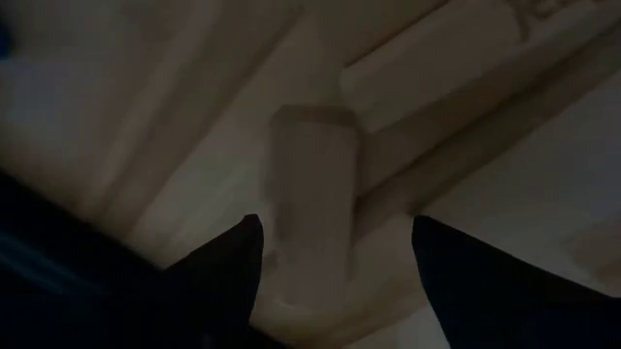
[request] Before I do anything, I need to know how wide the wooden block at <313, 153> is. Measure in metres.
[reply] approx. 0.03 m
